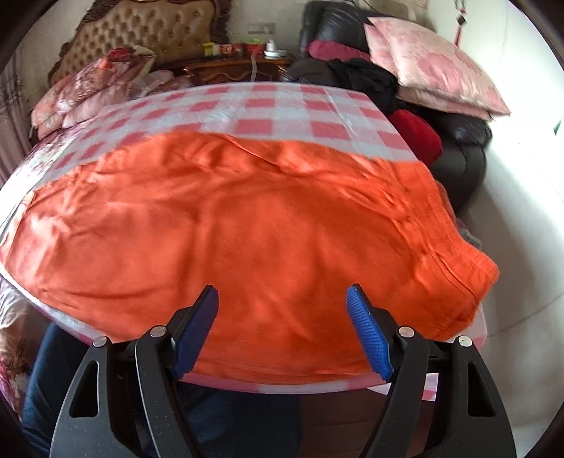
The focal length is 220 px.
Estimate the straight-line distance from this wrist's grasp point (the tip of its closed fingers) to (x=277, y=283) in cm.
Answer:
1.1

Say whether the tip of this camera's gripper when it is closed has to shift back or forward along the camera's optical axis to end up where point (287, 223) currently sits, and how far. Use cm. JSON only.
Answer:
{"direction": "forward", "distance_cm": 3.2}

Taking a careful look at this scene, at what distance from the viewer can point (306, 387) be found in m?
0.114

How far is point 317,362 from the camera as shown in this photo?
112mm

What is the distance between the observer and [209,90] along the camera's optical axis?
0.416 m

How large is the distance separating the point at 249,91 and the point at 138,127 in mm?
245

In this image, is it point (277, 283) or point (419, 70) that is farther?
point (419, 70)

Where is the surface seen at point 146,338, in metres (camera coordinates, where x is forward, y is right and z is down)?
(0.063, -0.051, 0.039)

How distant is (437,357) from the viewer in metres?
0.059

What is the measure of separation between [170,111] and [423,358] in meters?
0.499

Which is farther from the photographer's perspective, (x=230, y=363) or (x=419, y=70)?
(x=419, y=70)

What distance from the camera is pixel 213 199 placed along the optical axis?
173 millimetres

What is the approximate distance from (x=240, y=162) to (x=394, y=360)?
20.1 centimetres

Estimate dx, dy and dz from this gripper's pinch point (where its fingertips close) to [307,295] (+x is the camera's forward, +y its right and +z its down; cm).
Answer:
(0.4, 1.4, 0.1)

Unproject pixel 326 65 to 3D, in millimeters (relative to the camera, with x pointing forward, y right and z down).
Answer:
(643, 167, -654)

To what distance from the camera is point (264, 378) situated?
10.8cm

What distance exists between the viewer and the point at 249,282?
139mm

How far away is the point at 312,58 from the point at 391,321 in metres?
1.067

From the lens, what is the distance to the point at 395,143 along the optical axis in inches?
11.31

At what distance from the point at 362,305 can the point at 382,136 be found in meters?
0.306

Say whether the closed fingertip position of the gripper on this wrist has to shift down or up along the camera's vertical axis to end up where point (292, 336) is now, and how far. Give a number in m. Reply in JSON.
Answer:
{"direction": "down", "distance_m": 0.024}

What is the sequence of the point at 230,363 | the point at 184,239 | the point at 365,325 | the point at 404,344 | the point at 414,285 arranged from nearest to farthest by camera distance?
the point at 404,344, the point at 365,325, the point at 230,363, the point at 414,285, the point at 184,239

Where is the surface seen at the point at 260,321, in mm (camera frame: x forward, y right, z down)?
(125, -14, 52)

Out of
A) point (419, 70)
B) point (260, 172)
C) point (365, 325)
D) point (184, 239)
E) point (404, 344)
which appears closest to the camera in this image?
point (404, 344)

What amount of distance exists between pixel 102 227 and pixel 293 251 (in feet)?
0.610

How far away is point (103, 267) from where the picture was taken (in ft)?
0.454

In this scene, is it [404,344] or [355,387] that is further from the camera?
[355,387]
